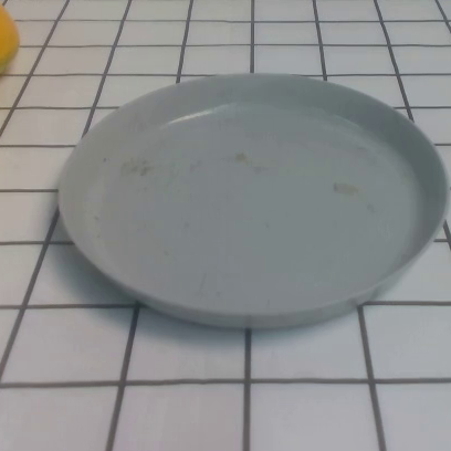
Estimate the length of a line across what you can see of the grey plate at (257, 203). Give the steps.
Actual size ≈ 19.0 cm
Opposite edges: (59, 201), (448, 201)
Size in the image = 448 − 59 = 389 px
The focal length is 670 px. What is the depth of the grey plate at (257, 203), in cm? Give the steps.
Distance from the camera = focal length × actual size ÷ size in the image = 670 × 19.0 ÷ 389 = 32.7 cm
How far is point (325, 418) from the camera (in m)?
0.259
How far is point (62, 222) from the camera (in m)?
0.314
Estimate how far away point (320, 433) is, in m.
0.254
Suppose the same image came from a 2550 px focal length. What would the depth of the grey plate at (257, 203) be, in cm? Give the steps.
Distance from the camera = focal length × actual size ÷ size in the image = 2550 × 19.0 ÷ 389 = 124.6 cm
